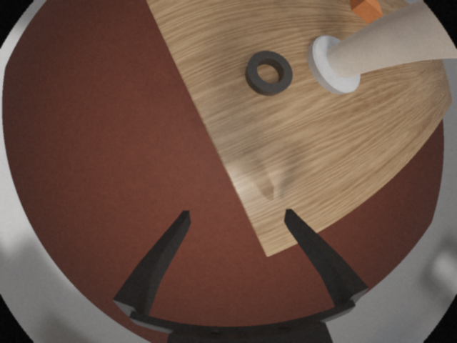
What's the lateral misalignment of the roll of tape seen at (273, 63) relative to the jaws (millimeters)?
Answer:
Right 43 mm.
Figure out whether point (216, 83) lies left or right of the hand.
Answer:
Left.
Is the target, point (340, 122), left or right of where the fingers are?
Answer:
Right.
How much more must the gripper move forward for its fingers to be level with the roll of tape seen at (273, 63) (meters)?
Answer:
About 0.032 m.
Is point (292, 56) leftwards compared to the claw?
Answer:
No.
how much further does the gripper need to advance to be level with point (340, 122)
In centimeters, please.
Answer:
About 4.4 cm.
